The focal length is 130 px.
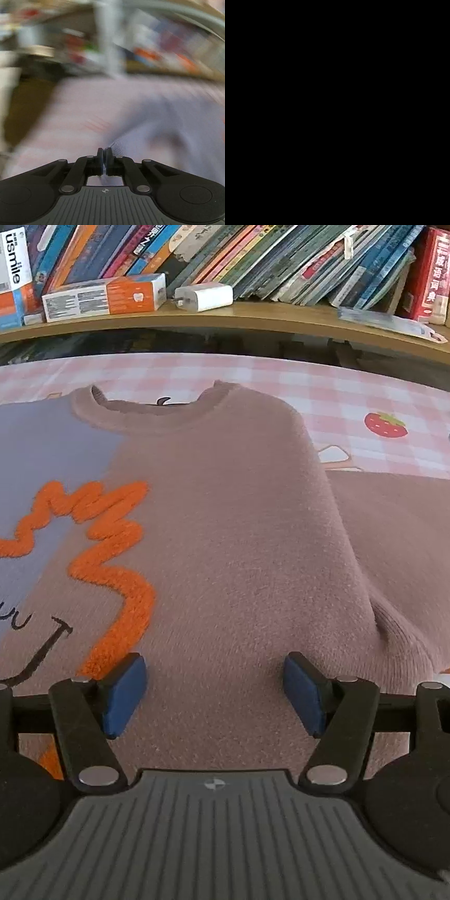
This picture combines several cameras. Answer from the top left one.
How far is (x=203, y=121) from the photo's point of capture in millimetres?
277

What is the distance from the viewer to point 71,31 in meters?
0.587

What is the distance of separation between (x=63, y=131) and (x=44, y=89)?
136mm

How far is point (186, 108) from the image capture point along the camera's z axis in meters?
0.328

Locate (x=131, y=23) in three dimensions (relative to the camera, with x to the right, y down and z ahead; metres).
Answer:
(0.076, -0.337, 0.402)

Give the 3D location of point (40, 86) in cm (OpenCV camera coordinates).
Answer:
(-20.6, -7.6, 32.6)

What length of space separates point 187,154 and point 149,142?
84 millimetres

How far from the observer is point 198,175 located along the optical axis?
0.583 ft

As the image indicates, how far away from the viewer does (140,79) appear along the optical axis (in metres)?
0.490

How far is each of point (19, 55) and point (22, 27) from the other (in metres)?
0.153

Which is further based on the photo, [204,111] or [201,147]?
[204,111]

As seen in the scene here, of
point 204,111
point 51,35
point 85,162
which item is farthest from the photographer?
point 51,35

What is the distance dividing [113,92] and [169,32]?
1.138 ft

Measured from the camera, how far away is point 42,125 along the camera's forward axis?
30.7 cm

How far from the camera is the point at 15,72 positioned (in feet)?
1.199

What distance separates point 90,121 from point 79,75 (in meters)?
0.321

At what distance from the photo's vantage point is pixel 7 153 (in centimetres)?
27.2

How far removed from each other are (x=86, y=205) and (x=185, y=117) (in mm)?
324

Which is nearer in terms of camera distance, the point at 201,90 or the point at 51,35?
the point at 201,90

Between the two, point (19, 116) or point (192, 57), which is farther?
point (192, 57)

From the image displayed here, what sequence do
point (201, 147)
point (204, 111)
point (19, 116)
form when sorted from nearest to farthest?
point (201, 147)
point (19, 116)
point (204, 111)

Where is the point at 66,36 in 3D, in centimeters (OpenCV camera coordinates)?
(-25.4, -43.7, 61.1)

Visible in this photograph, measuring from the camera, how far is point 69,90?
17.58 inches
